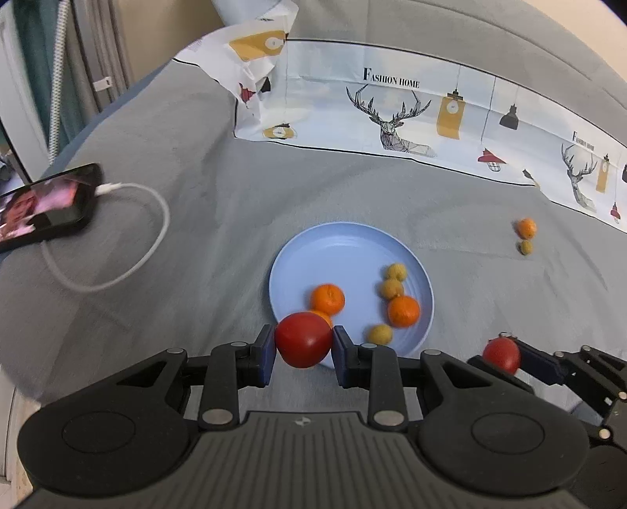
Pixel (288, 27): how much farther than pixel (553, 317), in mm? Leave out the unit.
Answer: 90
Pixel (477, 100): how much farther than pixel (483, 307), in mm? Leave out the unit.
Answer: 162
Pixel (462, 110): how much farther than pixel (122, 116), in mm? Leave out the unit.
Answer: 272
Estimate depth: pixel (376, 163). Answer in mm. Leave out the unit.
Answer: 500
How far does pixel (376, 163) sit from pixel (122, 116), in mm? Leave out the unit.
Answer: 419
